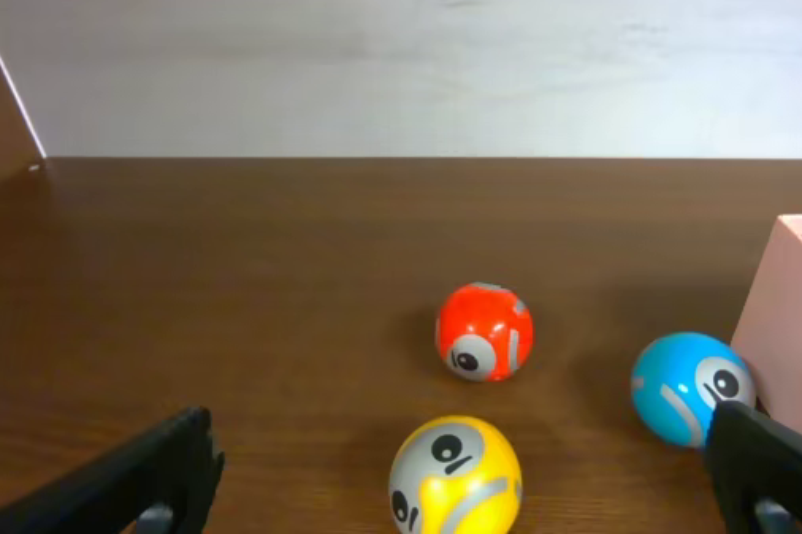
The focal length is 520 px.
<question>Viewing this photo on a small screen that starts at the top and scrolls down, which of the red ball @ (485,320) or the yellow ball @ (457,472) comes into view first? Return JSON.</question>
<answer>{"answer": "the red ball"}</answer>
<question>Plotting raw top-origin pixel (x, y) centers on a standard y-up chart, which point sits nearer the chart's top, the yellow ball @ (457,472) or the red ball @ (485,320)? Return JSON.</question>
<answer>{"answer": "the yellow ball"}</answer>
